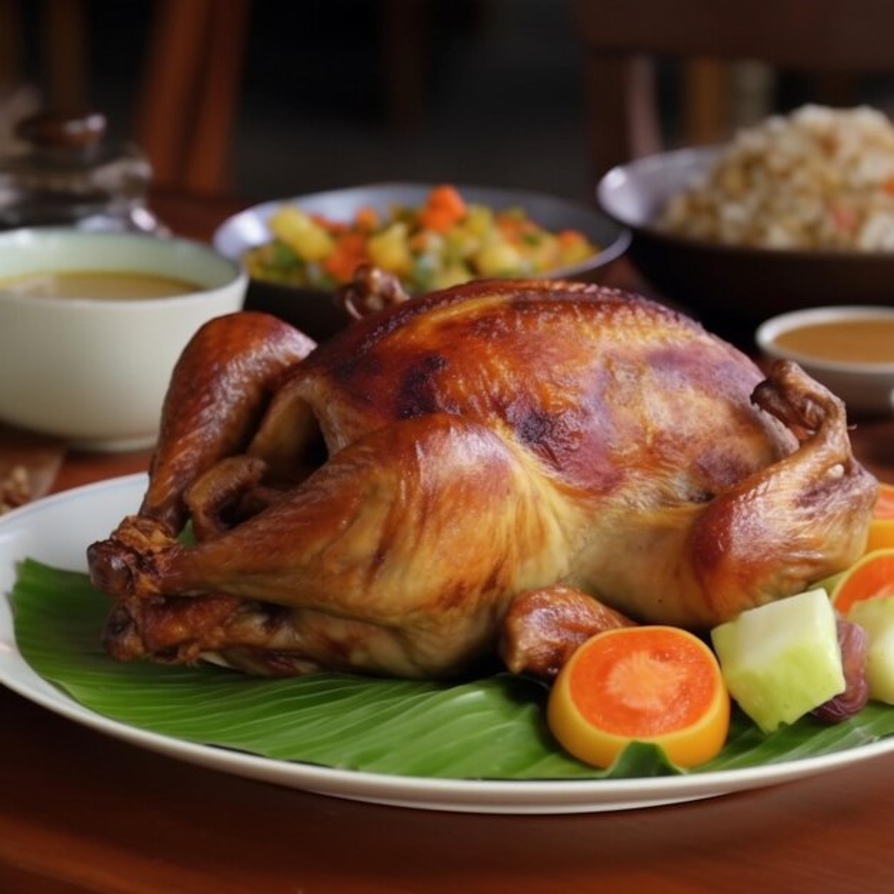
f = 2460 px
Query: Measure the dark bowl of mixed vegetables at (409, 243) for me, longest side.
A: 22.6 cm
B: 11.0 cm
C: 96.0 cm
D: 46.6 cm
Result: A
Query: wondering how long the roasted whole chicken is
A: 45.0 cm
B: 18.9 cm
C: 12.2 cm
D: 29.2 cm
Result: D
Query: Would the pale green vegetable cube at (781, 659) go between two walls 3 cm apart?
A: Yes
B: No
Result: B
